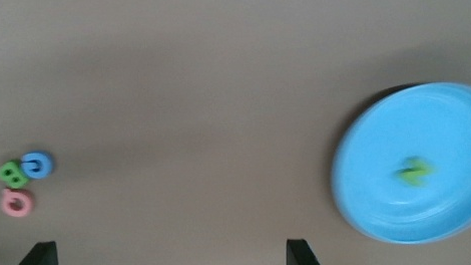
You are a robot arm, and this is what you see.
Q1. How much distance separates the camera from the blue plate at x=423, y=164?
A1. 453 millimetres

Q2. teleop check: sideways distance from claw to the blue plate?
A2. right 279 millimetres

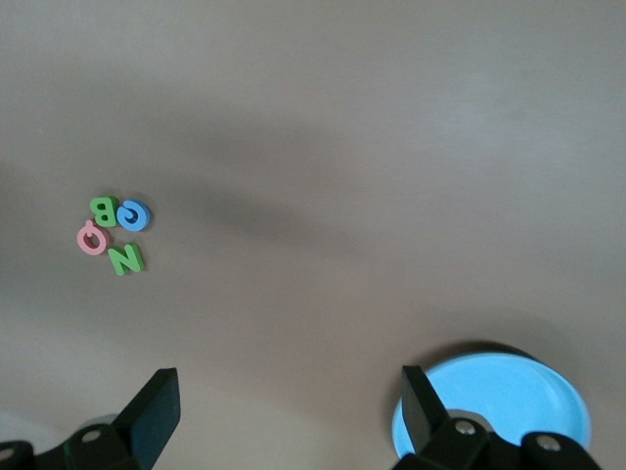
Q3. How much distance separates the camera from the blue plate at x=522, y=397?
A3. 406 millimetres

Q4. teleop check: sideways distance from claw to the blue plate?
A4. right 238 millimetres

